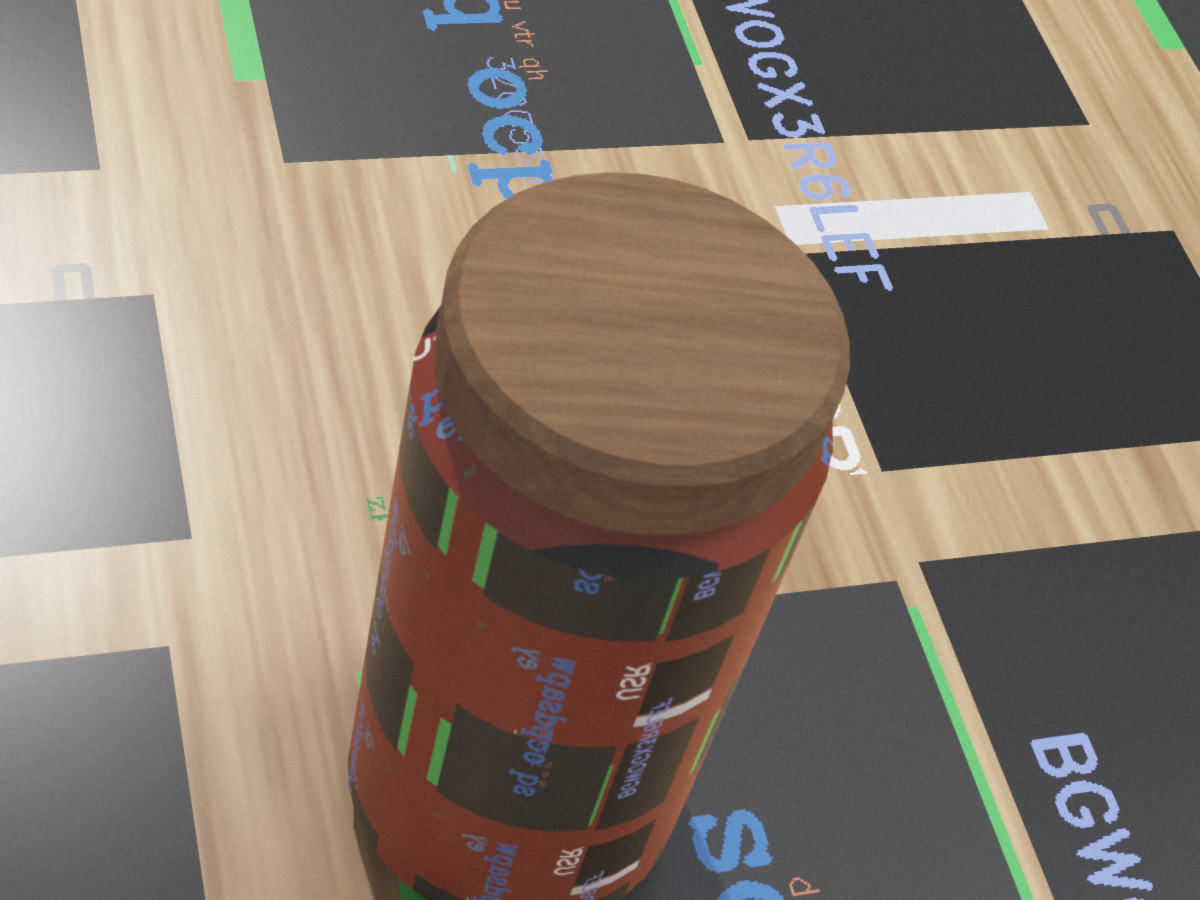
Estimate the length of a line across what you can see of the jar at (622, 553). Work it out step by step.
True span ≈ 5.9 cm
Edge pixels: (389, 506), (779, 586)
Span in the image = √((779 - 389)² + (586 - 506)²) = 398 px
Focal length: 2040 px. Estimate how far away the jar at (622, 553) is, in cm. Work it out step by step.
Distance from the camera = focal length × true span / span in the image = 2040 × 5.9 / 398 = 30.2 cm
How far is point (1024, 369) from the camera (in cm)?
47.9
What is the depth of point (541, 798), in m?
0.326
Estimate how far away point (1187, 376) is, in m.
0.487
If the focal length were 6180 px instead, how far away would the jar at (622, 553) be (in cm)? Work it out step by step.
Distance from the camera = focal length × true span / span in the image = 6180 × 5.9 / 398 = 91.6 cm
